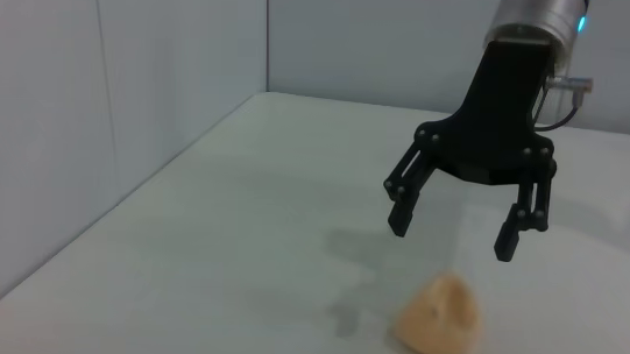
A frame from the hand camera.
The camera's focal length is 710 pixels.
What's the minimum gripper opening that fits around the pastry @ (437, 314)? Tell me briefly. I'd estimate 51 mm.
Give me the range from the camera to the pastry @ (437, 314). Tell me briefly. 479 mm.
